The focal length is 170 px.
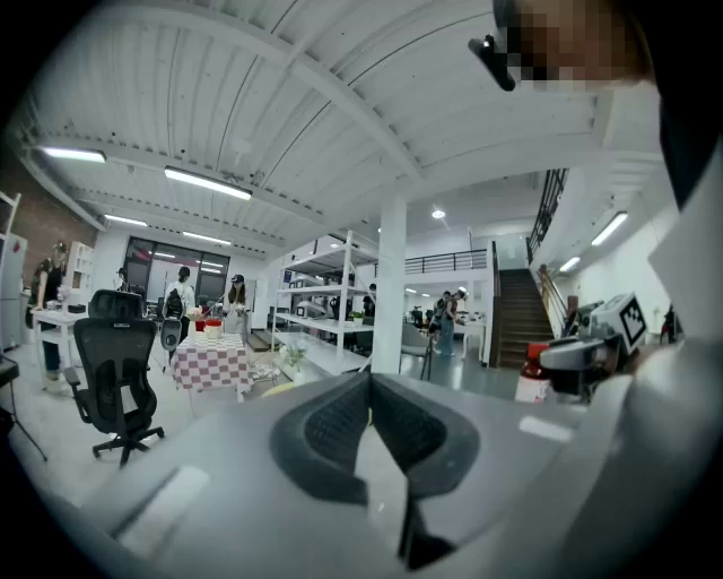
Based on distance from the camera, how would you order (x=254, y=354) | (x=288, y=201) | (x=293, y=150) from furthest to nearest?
(x=254, y=354) > (x=288, y=201) > (x=293, y=150)

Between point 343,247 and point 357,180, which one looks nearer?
point 343,247

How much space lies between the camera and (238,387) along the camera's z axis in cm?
123.9

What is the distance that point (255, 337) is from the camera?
426.0 cm

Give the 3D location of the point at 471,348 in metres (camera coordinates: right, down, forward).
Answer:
(2.696, 1.517, 3.757)

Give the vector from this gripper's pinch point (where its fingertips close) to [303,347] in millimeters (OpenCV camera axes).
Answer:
(-362, 289, 819)

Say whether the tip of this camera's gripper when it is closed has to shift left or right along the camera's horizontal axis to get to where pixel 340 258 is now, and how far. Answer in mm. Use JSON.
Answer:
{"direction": "left", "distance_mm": 316}

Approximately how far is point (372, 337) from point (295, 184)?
243.0 cm

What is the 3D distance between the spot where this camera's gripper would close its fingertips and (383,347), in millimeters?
1732

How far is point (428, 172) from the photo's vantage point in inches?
65.92

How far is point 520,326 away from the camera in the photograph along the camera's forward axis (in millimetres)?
3013

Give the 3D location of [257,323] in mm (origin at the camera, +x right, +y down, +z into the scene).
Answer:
(-3416, 1124, 4851)

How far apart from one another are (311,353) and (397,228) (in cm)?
186.4

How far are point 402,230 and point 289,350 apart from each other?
5.756ft

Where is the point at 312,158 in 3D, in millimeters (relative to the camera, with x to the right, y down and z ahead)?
(-610, -1524, 1672)

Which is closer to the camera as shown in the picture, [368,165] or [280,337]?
[368,165]

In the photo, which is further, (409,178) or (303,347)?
(409,178)

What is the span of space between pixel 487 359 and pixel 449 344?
1016 millimetres

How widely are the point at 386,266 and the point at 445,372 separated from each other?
6.555 feet

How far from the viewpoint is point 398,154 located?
1.376 m

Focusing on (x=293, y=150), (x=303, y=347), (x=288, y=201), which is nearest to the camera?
(x=303, y=347)

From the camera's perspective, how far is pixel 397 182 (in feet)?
6.398

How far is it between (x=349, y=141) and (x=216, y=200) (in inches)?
103.14

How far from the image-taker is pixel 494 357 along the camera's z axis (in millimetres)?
2447

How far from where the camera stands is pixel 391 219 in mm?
1934

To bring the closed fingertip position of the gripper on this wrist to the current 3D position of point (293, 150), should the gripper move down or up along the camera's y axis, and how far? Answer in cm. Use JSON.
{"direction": "up", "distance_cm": 160.7}

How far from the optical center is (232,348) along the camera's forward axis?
4.145 feet
